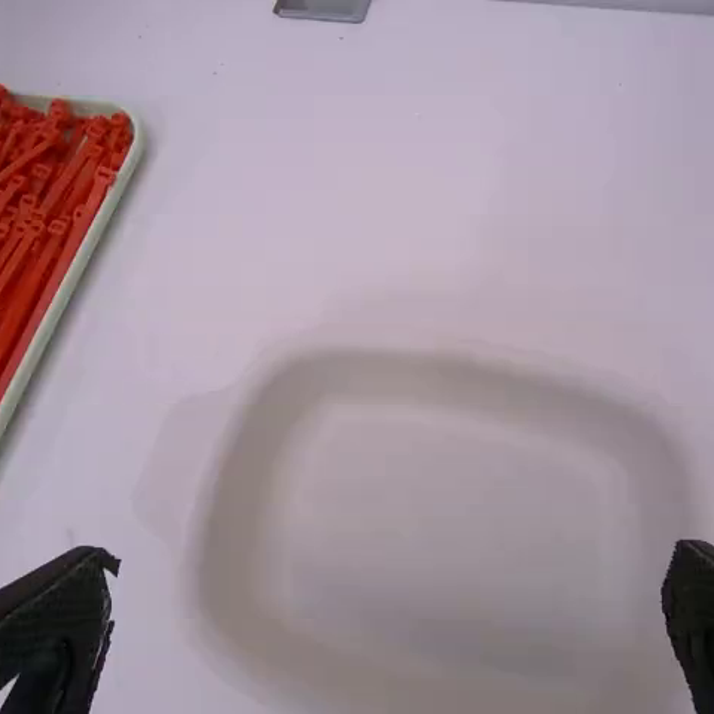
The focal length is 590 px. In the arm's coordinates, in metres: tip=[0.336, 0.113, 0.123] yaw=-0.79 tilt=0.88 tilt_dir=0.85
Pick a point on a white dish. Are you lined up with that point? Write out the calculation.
White dish: pixel (258, 391)
Going straight down, the gripper lands at: (428, 606)
Offset right in the image ≈ -0.069 m
Offset up in the image ≈ 0.085 m
Image right, in the arm's axes = (cos(yaw), sin(yaw)) = (cos(-0.79), sin(-0.79)) = (0.704, -0.710)
Image up, in the arm's axes = (-sin(yaw), cos(yaw)) = (0.710, 0.704)
Move = offset right * image right + offset up * image up = -0.069 * (0.704, -0.710) + 0.085 * (0.710, 0.704) = (0.012, 0.109) m
Goal = tip + move = (0.336, 0.113) + (0.012, 0.109) = (0.348, 0.222) m
Distance to move = sqrt(0.012^2 + 0.109^2) = 0.110 m
Lined up (within 0.02 m)? 0.110 >= 0.02, so no
